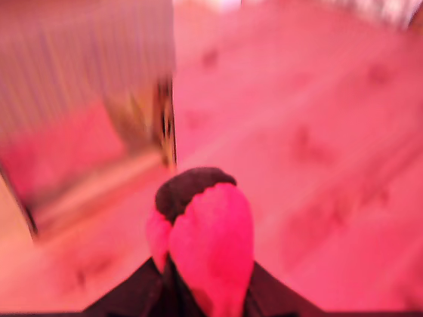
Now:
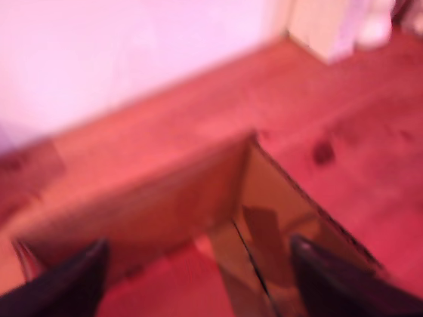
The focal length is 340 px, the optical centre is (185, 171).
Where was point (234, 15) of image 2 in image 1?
out of view
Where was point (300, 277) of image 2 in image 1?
on the gripper
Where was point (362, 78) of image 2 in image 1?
[249, 19]
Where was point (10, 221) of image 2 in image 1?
out of view
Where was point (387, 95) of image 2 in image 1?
[268, 27]
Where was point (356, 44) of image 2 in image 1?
out of view
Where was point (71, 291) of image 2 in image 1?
on the gripper
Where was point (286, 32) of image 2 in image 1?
out of view
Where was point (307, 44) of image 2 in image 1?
[206, 0]
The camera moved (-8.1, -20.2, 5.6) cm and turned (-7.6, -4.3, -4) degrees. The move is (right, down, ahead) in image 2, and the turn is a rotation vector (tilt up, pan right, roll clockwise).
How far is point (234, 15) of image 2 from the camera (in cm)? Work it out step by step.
In image 1: out of view, so can't triangulate
Depth by eye ≈ 48.8 cm
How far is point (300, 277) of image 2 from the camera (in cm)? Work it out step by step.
In image 1: it moves with the camera, so can't triangulate
Depth by eye ≈ 11.6 cm
